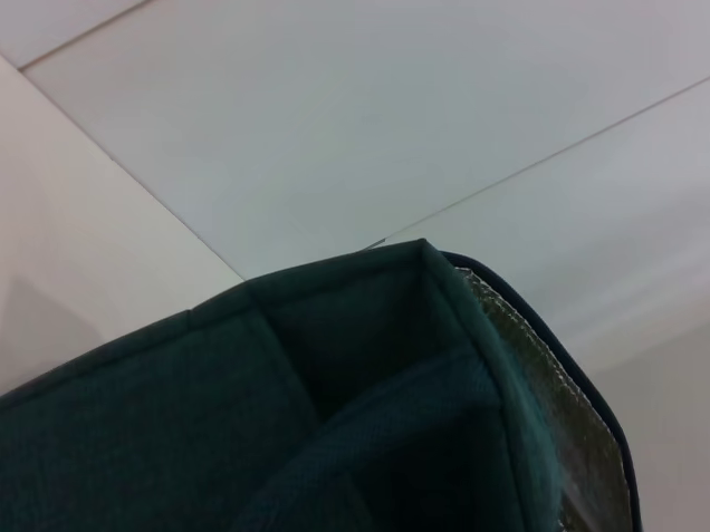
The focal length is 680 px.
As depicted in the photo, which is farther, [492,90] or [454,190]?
[454,190]

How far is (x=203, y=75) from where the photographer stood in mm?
441

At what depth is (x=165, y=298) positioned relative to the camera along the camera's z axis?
466 millimetres

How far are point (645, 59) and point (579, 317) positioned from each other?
647 millimetres

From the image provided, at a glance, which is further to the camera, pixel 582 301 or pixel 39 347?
pixel 582 301

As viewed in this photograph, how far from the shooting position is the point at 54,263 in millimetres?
340

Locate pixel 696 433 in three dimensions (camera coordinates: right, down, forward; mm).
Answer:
(767, 378, 1551)

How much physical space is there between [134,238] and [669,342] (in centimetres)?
146.1

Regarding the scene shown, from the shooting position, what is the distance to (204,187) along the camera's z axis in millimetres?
534

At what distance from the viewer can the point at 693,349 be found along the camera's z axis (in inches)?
62.73

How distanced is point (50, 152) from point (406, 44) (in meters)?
0.246

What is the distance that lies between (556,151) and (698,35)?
15.4 cm

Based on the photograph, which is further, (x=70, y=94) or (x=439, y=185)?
(x=439, y=185)

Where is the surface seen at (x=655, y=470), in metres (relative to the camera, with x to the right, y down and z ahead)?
(0.676, 0.461, 1.550)

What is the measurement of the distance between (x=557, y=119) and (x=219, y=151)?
31.8cm

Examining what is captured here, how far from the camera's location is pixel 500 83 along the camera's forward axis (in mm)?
557

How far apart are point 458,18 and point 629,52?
193mm

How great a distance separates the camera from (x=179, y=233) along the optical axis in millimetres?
547

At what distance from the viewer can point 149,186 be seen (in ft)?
1.679

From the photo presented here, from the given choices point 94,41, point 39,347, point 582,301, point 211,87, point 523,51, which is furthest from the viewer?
point 582,301

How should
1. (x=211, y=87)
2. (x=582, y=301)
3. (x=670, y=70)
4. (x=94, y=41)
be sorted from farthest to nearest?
(x=582, y=301) > (x=670, y=70) > (x=211, y=87) > (x=94, y=41)

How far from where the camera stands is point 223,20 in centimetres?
41.2

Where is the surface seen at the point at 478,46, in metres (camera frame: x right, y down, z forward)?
(0.091, -0.163, 0.510)
